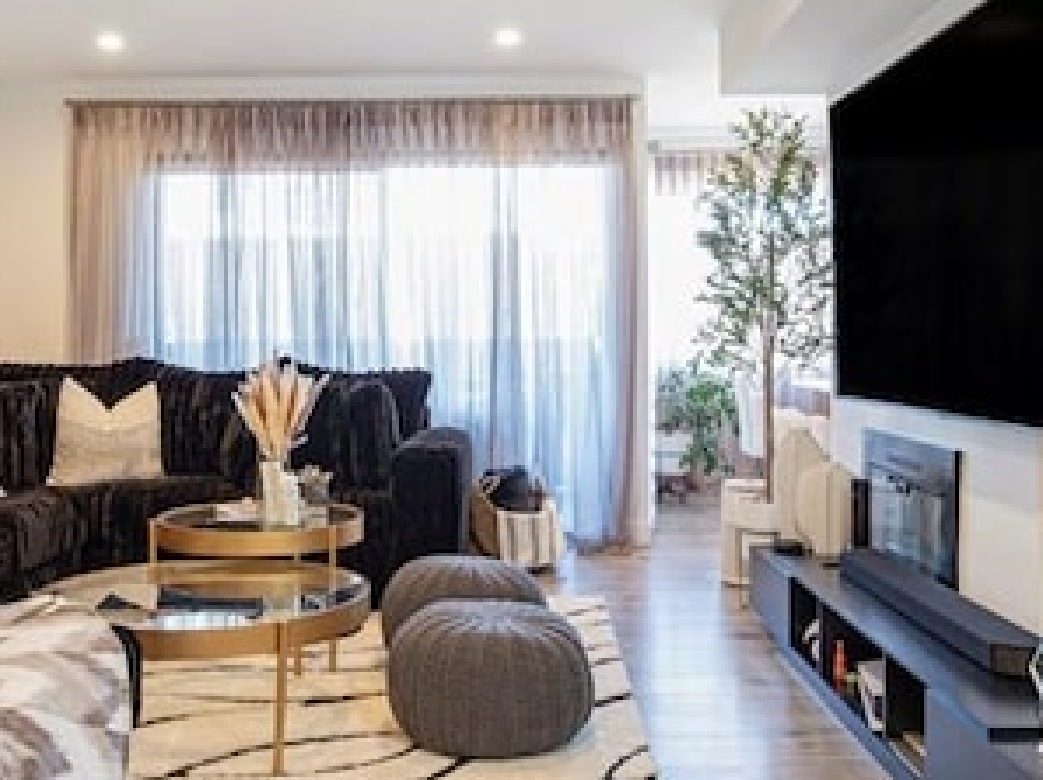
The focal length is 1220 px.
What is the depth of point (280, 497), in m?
3.869
